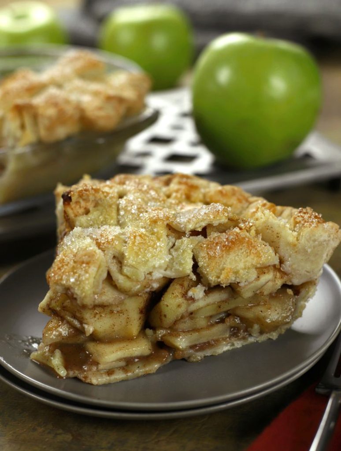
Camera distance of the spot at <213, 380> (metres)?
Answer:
0.409
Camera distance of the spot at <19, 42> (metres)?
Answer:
0.753
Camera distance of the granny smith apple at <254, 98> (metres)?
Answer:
0.570
